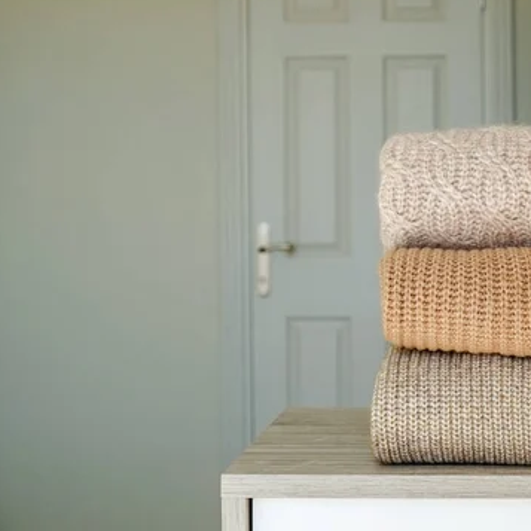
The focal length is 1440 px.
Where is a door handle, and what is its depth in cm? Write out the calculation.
Location: (266, 259)
Edges: (262, 296), (268, 223)
Span in pixels = sqrt((268 - 262)**2 + (296 - 223)**2) = 73 px
Actual span ~ 20.2 cm
Distance = focal length * actual span / span in pixels = 1440 * 20.2 / 73 = 398.5 cm
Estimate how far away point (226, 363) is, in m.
3.985
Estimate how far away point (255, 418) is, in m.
3.973
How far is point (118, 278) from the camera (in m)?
4.025
